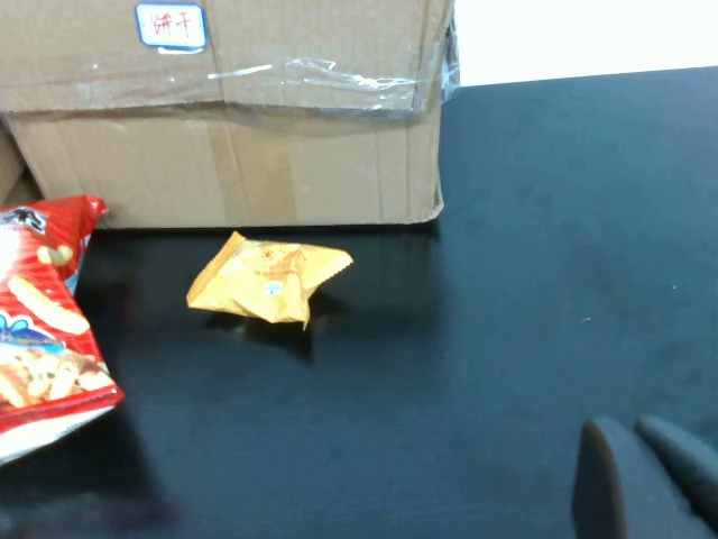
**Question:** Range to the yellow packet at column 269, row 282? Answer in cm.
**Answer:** 41.8 cm.

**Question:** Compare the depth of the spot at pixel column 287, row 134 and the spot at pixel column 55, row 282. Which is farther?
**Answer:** The spot at pixel column 287, row 134.

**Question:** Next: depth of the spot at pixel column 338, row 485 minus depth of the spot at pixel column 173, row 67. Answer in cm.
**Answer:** -5.8 cm.

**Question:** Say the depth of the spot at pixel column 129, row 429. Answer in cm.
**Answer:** 37.1 cm.

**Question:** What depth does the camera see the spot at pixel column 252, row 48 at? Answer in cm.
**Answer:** 38.7 cm.

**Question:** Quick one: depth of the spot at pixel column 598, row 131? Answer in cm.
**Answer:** 57.3 cm.

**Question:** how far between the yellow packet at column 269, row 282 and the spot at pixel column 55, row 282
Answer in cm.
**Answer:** 11.9 cm.

